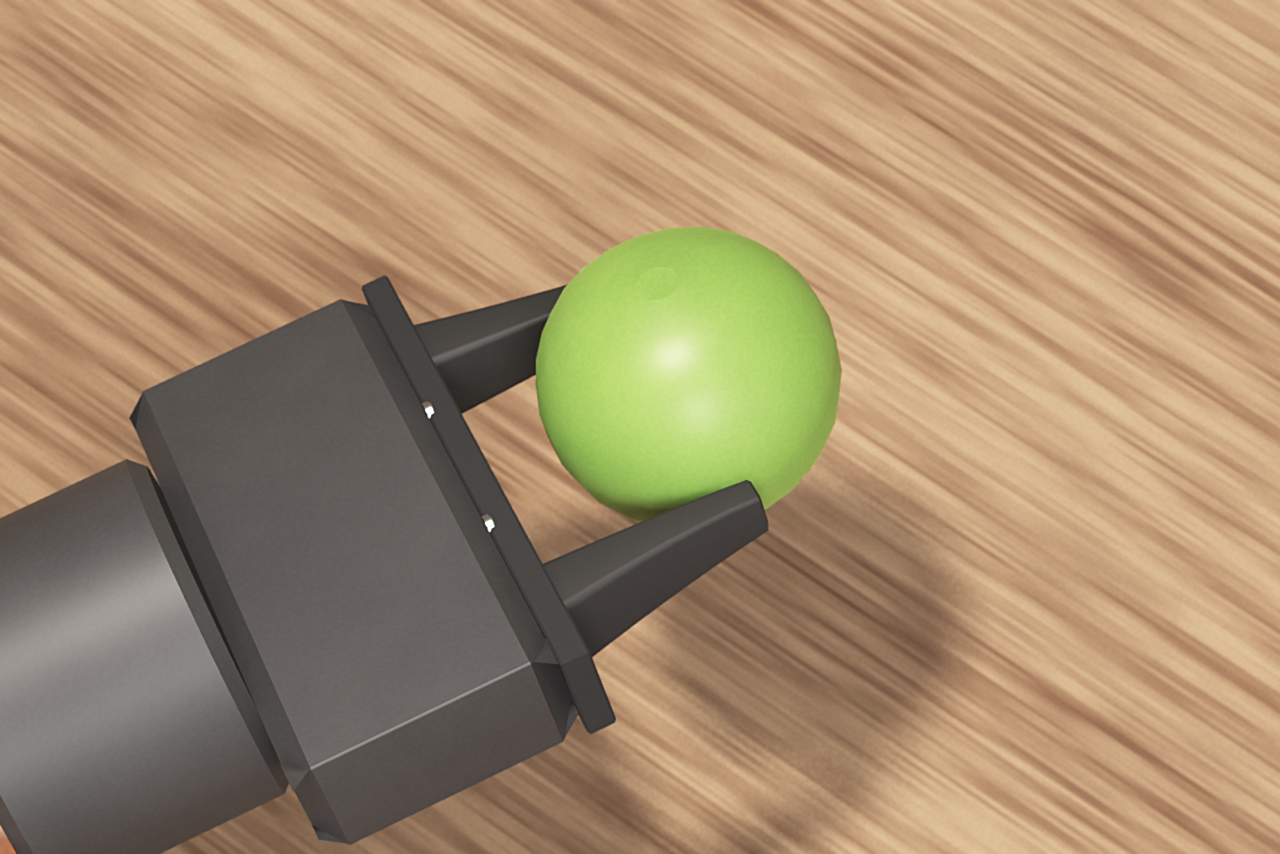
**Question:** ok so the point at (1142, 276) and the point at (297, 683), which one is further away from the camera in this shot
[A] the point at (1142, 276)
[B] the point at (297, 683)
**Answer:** [A]

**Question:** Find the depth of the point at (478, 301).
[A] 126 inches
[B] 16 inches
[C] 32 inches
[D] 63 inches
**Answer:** [C]

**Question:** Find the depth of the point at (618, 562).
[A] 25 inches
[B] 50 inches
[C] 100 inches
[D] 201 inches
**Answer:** [A]

